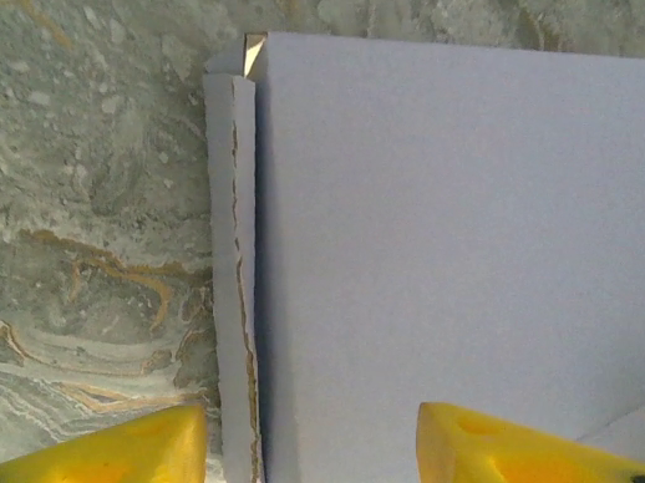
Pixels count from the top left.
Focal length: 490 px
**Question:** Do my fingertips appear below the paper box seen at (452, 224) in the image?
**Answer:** Yes.

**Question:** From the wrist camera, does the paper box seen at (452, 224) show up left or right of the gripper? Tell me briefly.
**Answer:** Right for the paper box seen at (452, 224).

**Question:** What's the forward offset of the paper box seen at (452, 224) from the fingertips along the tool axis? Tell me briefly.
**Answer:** Around 6.3 centimeters forward.

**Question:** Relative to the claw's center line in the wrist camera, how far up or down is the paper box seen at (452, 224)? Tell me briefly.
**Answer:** Go 1.6 centimeters up.

